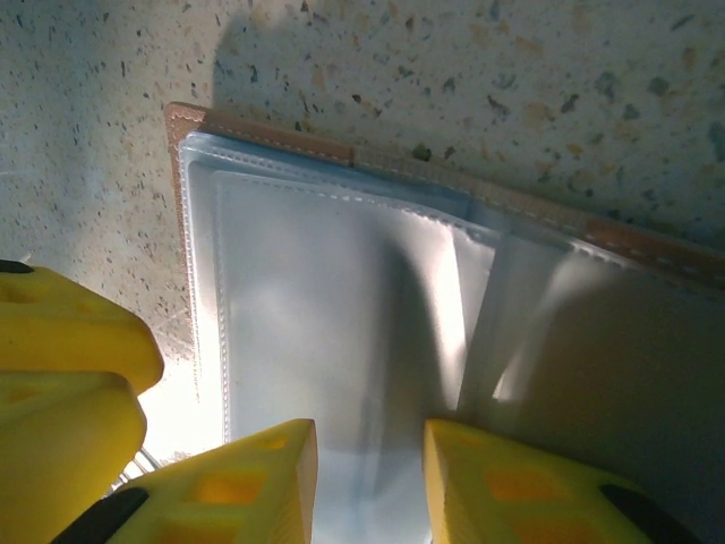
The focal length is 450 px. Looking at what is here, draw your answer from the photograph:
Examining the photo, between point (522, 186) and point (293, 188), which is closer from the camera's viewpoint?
point (522, 186)

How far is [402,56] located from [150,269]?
0.12m

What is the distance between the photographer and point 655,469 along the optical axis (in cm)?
6.7

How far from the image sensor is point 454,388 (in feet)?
0.27

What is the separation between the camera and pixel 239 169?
0.10 metres

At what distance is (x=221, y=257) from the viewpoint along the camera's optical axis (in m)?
0.11

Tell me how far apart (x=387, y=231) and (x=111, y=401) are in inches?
2.16

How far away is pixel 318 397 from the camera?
10.7cm

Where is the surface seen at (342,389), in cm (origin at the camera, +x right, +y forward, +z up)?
(-0.5, 10.1, -2.6)

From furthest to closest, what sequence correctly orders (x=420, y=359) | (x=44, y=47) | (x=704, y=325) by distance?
(x=44, y=47) → (x=420, y=359) → (x=704, y=325)

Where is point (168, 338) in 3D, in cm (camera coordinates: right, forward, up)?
(-7.5, 17.0, -2.4)

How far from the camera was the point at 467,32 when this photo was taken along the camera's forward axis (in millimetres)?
68

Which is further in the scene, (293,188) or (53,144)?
(53,144)

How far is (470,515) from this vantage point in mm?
57

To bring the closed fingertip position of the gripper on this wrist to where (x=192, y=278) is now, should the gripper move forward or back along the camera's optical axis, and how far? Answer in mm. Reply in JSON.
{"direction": "forward", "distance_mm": 38}

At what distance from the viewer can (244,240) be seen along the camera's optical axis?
105 mm

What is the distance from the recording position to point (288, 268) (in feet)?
0.32

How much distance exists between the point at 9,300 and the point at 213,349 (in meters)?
0.05

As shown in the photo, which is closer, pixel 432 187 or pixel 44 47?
pixel 432 187

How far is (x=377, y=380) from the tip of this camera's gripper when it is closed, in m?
0.01

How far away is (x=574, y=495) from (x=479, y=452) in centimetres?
1.6

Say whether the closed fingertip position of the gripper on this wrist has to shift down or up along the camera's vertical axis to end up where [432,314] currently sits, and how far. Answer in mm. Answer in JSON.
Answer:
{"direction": "up", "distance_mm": 28}

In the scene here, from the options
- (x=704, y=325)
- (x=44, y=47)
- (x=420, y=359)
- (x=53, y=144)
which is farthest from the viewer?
(x=53, y=144)

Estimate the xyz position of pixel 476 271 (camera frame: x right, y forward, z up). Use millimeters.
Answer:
(18, 73, 1)

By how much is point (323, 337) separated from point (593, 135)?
0.07 m

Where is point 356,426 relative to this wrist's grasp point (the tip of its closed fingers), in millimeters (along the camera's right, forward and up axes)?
(-3, 9, 0)

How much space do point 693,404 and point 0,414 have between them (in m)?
0.10
